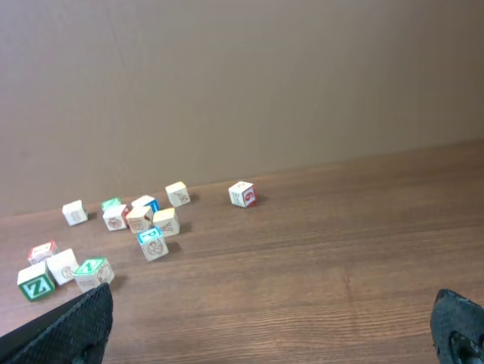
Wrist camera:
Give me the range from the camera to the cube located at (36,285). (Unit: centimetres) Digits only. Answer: 40.7
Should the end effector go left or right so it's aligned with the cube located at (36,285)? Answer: left
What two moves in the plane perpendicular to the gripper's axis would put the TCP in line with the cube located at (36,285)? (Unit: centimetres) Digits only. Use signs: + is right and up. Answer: -29.5, -21.3
